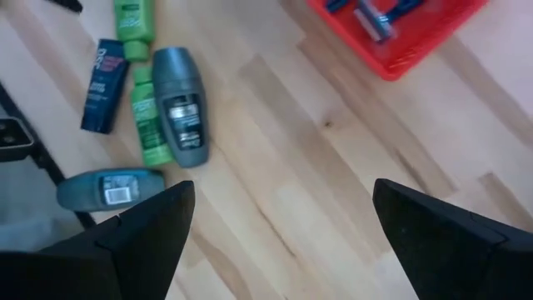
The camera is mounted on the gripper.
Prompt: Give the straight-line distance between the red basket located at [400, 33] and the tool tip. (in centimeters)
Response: 18.5 cm

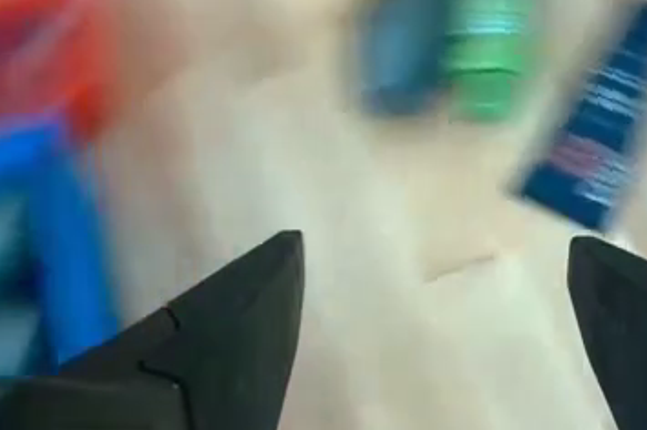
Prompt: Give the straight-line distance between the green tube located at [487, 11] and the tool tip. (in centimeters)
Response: 21.9 cm

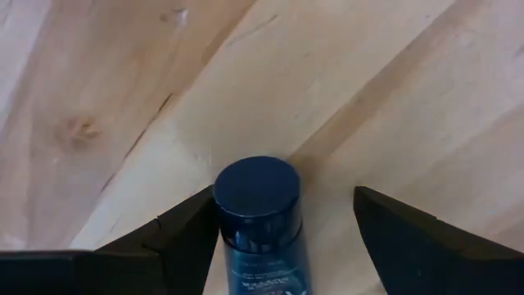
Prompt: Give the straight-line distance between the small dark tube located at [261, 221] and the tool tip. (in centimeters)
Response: 2.8 cm

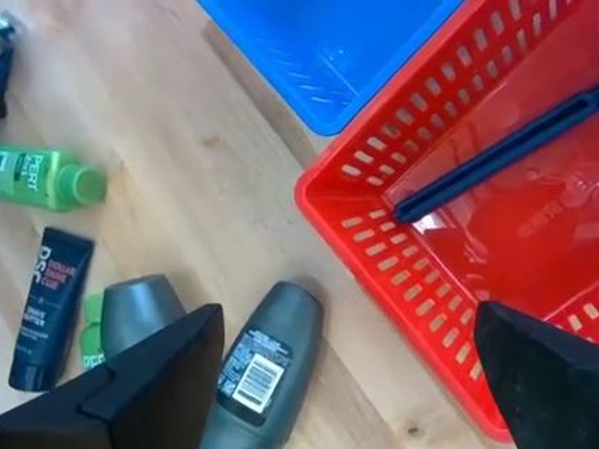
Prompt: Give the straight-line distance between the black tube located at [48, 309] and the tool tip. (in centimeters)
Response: 25.3 cm

